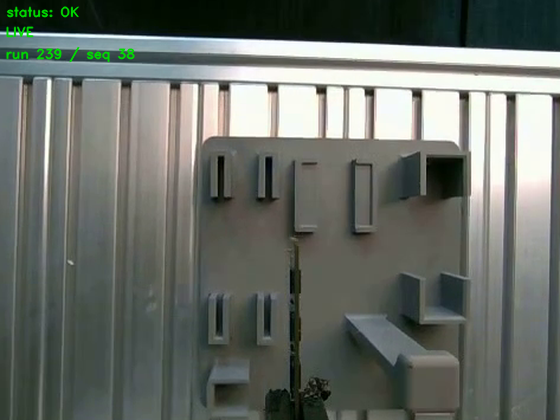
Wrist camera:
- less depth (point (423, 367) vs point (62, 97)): point (423, 367)
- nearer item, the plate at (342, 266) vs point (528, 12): the plate at (342, 266)
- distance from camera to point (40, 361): 36.4 cm
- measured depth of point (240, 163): 37.1 cm
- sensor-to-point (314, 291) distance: 37.4 cm
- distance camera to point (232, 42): 37.7 cm
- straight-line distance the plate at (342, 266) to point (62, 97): 26.2 cm
